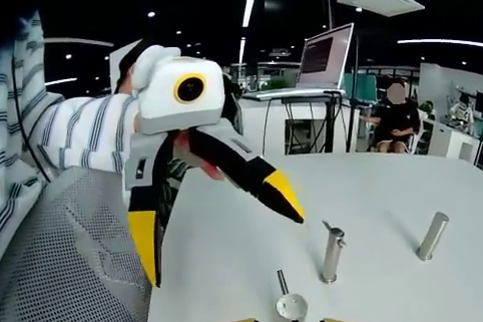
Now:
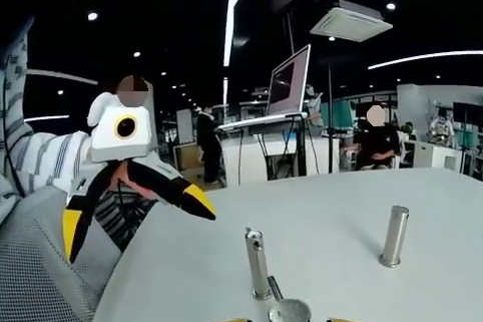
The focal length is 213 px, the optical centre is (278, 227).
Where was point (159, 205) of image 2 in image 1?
[193, 172]
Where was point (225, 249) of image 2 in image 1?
[281, 229]
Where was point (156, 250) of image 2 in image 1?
[206, 226]
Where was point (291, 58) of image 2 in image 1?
[328, 32]
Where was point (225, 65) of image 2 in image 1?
[244, 26]
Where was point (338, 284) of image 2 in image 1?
[386, 272]
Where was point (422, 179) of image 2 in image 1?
[445, 170]
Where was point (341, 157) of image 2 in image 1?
[359, 127]
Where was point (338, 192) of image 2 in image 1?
[374, 177]
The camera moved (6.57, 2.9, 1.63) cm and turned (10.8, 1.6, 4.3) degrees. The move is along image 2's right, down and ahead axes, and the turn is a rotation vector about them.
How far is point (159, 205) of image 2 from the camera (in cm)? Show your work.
In image 1: (193, 172)
Lens distortion: too large to triangulate
Estimated depth ≈ 45.1 cm
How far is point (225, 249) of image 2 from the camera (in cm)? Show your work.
In image 1: (281, 229)
Lens distortion: small
Corrected for the turn = (281, 229) rotated by (-10.8, -1.6, -4.3) degrees = (277, 270)
Disparity in x = 277 − 225 = 52 px
Pixels from centre = 277 − 278 = -1 px
Depth = (focal length × move right − pixels from centre × move ahead) ÷ disparity = (213 × 6.57 − (-1) × 1.63) ÷ 52 = (1399.41 − (-1.63)) ÷ 52 = 1401.04 ÷ 52 = 26.9 cm
